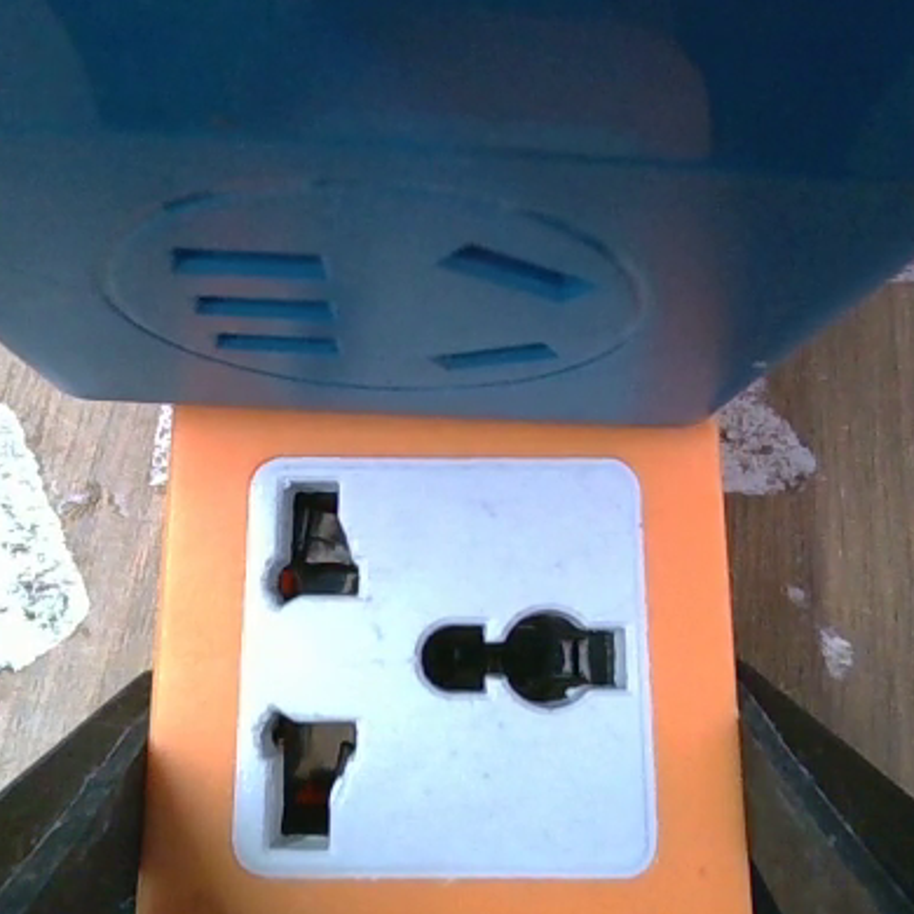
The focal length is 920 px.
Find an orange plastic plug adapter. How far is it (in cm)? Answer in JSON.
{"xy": [195, 774], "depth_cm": 7.4}
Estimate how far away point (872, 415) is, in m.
0.12
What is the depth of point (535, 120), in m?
0.04
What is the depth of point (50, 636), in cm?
10.9
